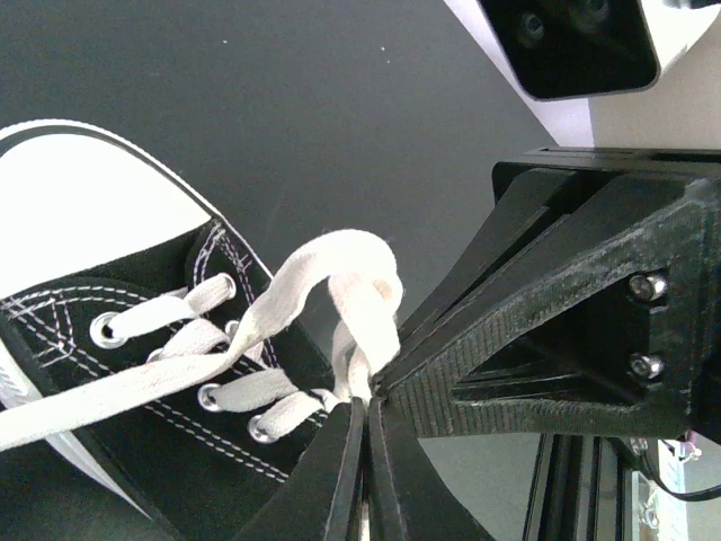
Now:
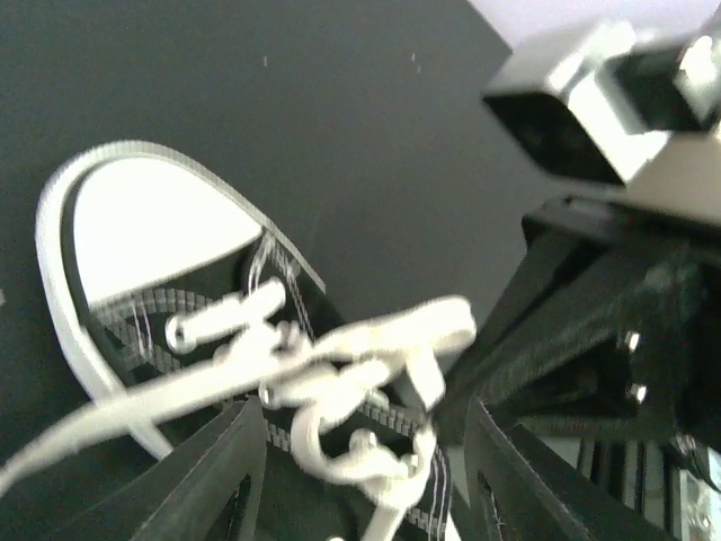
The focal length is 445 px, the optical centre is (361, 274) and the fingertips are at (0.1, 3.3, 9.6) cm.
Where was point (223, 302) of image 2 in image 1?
[161, 296]
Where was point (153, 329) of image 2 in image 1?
[77, 329]
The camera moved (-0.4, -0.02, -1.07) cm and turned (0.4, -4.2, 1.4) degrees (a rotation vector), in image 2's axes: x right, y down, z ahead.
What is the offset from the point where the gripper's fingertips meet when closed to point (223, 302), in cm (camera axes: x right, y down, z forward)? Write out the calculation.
In image 1: (161, 296)
Lens distortion: small
With the camera's turn undone = (161, 296) rotated by (-0.4, 4.2, -1.4) degrees = (200, 303)
Parallax in x = 200 − 223 = -23 px
Pixels from centre = 200 − 361 = -161 px
Depth = (focal length × move right − pixels from centre × move ahead) ÷ parallax = (445 × (-0.4) − (-161) × (-1.07)) ÷ (-23) = (-178 − 172.27) ÷ (-23) = -350.27 ÷ (-23) = 15.2 cm
Right of the camera = (x − centre x) × depth ÷ focal length = (223 − 361) × 15.2 ÷ 445 = -4.7 cm
Down from the camera = (y − centre y) × depth ÷ focal length = (302 − 274) × 15.2 ÷ 445 = 1.0 cm
From the fingertips = (right, down, depth) − fingertips = (-4.7, 1.0, 15.2) − (0.1, 3.3, 9.6) = (-4.8, -2.3, 5.6) cm
Would closing now pinch that exact spot? no
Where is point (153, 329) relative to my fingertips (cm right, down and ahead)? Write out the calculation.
In image 1: (77, 329)
Lens distortion: small
With the camera's turn undone = (77, 329) rotated by (-0.4, 4.2, -1.4) degrees = (122, 336)
Parallax in x = 122 − 153 = -31 px
Pixels from centre = 122 − 361 = -239 px
Depth = (focal length × move right − pixels from centre × move ahead) ÷ parallax = (445 × (-0.4) − (-239) × (-1.07)) ÷ (-31) = (-178 − 255.73) ÷ (-31) = -433.73 ÷ (-31) = 14.0 cm
Right of the camera = (x − centre x) × depth ÷ focal length = (153 − 361) × 14.0 ÷ 445 = -6.5 cm
Down from the camera = (y − centre y) × depth ÷ focal length = (329 − 274) × 14.0 ÷ 445 = 1.7 cm
From the fingertips = (right, down, depth) − fingertips = (-6.5, 1.7, 14.0) − (0.1, 3.3, 9.6) = (-6.6, -1.6, 4.4) cm
Would closing now pinch that exact spot? no
